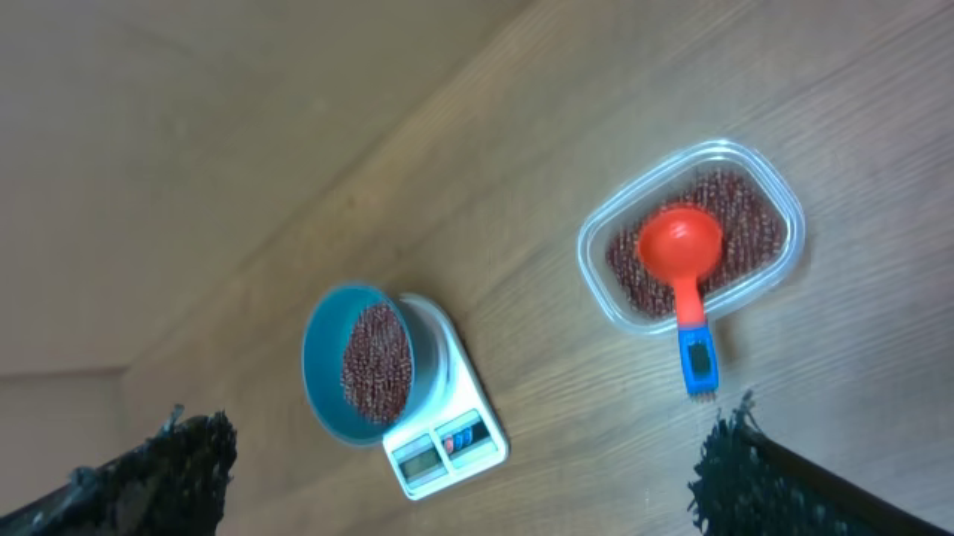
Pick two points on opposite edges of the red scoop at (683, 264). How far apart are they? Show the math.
Actual span ≈ 5.6 cm
Edge pixels: (639, 255), (710, 271)
Span in the image = √((710 - 639)² + (271 - 255)²) = 73 px
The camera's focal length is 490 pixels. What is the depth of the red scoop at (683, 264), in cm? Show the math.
Distance from the camera = focal length · actual span / span in the image = 490 · 5.6 / 73 = 37.6 cm
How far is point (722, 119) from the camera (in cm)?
42.8
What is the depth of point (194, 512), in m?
0.083
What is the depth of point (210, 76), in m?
0.465
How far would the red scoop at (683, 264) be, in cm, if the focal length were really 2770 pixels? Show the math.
Distance from the camera = focal length · actual span / span in the image = 2770 · 5.6 / 73 = 212.5 cm
